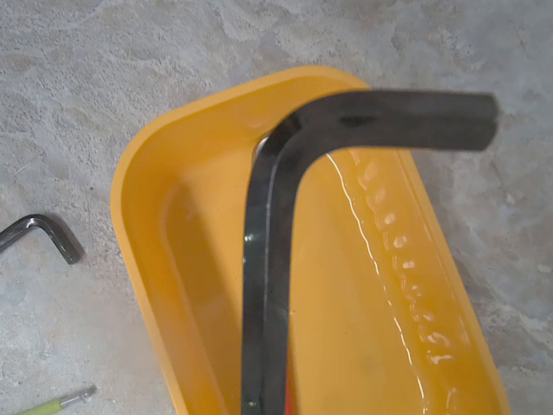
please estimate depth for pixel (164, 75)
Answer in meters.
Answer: Approx. 0.289 metres.
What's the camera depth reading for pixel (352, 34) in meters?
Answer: Approx. 0.315 metres.
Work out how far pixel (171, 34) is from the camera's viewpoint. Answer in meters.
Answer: Approx. 0.297 metres.
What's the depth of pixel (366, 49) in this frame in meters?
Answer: Approx. 0.314 metres.
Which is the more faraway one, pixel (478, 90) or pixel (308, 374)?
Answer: Pixel (478, 90).
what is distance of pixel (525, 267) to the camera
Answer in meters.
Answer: Approx. 0.292 metres.
